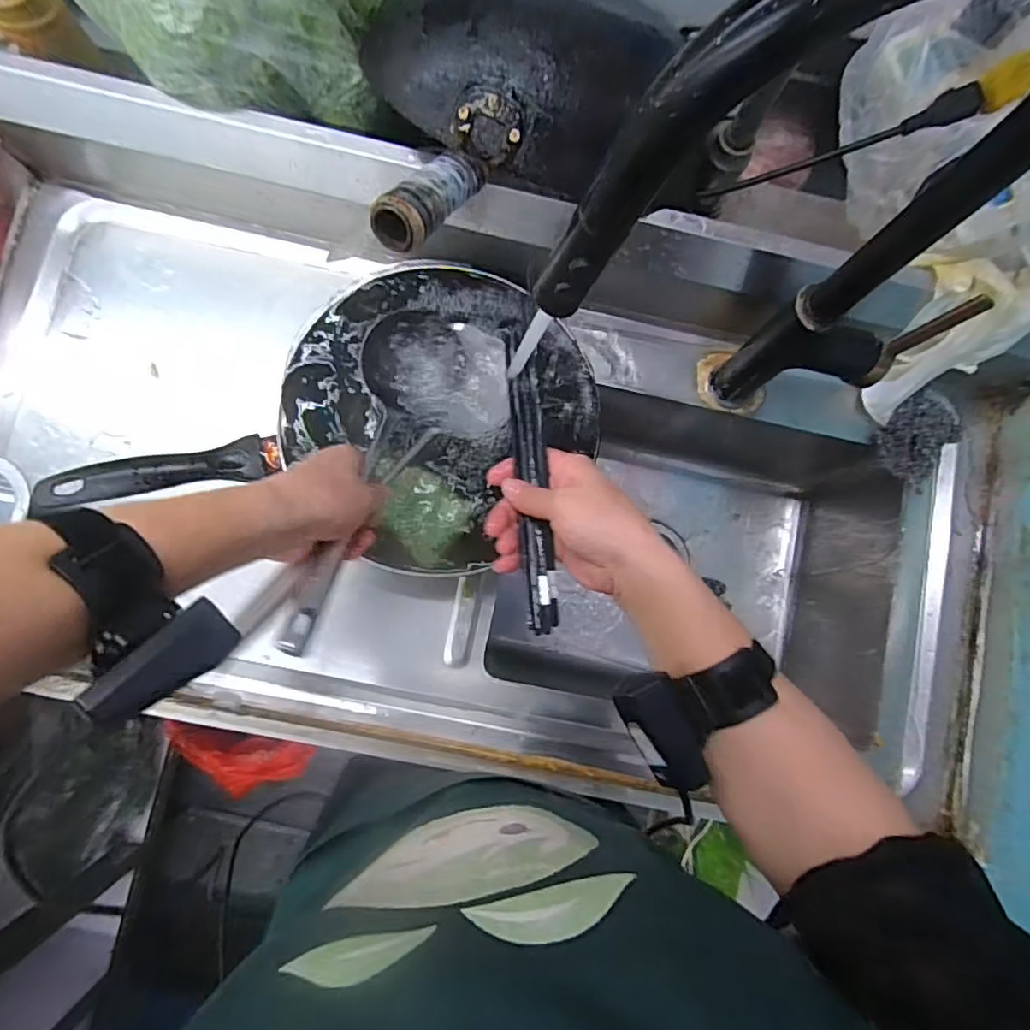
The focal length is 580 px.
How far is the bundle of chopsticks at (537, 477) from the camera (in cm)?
43.7
